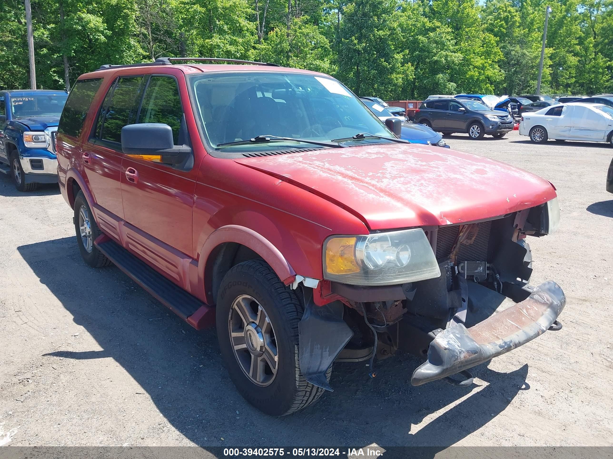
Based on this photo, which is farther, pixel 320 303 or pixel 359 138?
pixel 359 138

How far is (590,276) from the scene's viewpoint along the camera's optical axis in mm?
5223

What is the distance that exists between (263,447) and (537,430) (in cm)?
159

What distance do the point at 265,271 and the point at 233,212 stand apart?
437 millimetres

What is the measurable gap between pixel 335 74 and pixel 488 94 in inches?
612

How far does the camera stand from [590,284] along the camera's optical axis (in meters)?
5.01

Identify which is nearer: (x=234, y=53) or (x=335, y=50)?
(x=234, y=53)

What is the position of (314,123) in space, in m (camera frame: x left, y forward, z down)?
(-0.06, 3.85, -0.81)

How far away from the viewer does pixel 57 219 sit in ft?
26.3

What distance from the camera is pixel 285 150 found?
11.1 feet

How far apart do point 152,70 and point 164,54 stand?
95.2 ft

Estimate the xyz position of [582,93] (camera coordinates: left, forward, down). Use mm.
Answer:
(-30784, 56156, -15186)

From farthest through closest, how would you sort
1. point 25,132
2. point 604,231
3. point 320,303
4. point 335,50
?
1. point 335,50
2. point 25,132
3. point 604,231
4. point 320,303

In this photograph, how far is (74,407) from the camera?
318cm

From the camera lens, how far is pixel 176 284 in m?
3.87

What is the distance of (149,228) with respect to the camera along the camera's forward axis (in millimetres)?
4004

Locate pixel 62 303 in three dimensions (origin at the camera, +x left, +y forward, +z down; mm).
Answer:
(2310, 4773, 705)

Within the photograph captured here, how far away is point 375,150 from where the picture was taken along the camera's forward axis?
3547mm

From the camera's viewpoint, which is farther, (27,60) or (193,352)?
(27,60)

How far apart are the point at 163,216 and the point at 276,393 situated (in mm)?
1630

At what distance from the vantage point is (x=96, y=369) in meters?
3.63

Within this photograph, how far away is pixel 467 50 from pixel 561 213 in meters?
39.1

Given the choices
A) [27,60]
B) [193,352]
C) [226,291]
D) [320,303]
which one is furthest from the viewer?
[27,60]
